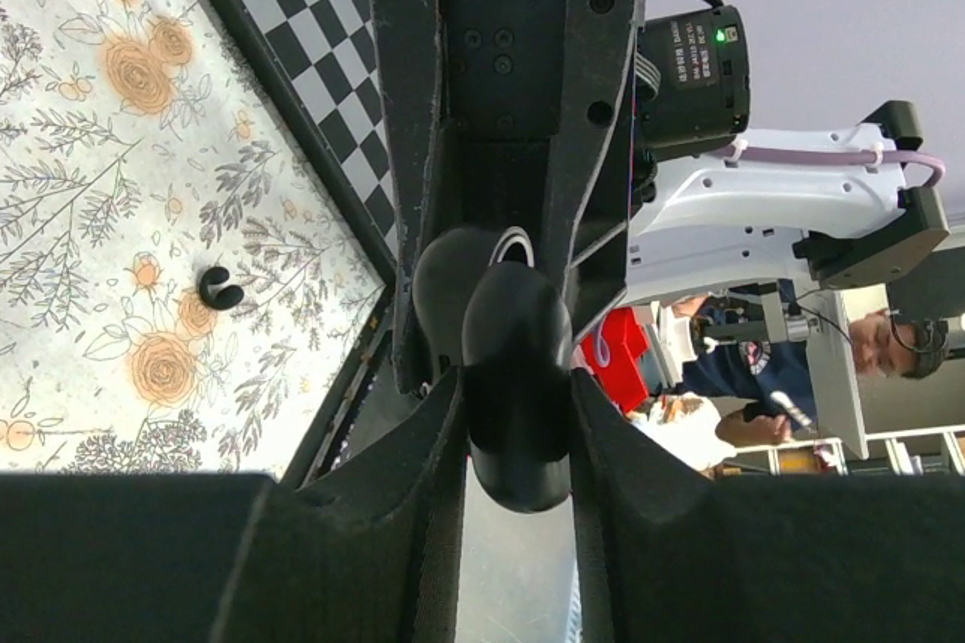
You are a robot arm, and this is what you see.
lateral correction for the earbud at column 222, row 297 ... left
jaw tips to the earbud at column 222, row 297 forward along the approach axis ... 17cm
